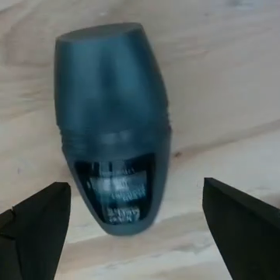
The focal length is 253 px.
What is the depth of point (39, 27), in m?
0.125
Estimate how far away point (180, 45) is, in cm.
12.4
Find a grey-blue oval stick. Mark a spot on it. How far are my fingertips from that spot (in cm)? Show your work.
Where the fingertips would meet: pixel (135, 186), depth ≈ 11.0 cm
Grey-blue oval stick: pixel (114, 124), depth ≈ 10.3 cm
Ahead = object depth − fingertip depth = 10.3 − 11.0 = -0.7 cm
Right of the fingertips ≈ -0.9 cm
Down from the fingertips ≈ -2.7 cm
Distance = √(ahead² + right² + down²) = √((-0.7)² + (-0.9)² + (-2.7)²) = 2.9 cm
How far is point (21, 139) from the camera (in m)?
0.157
